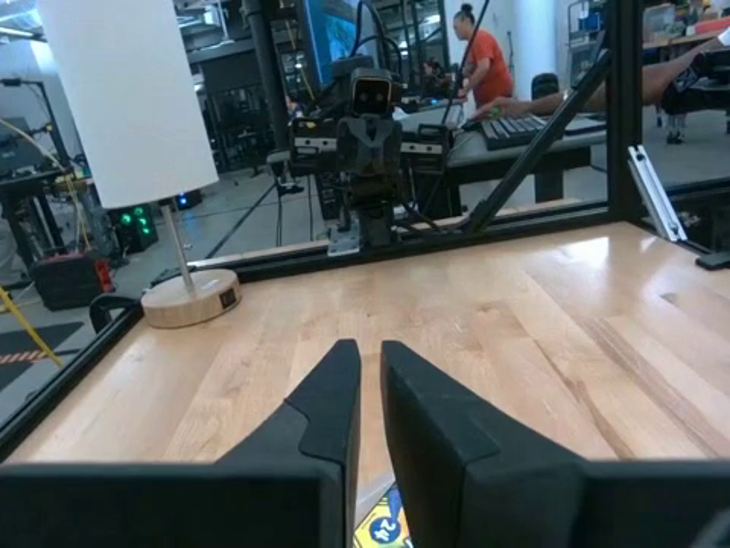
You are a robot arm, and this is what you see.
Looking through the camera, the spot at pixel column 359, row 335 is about 53.6 centimetres away.
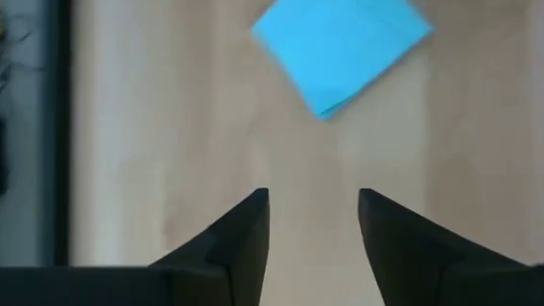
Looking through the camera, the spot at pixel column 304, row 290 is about 19.1 centimetres away.
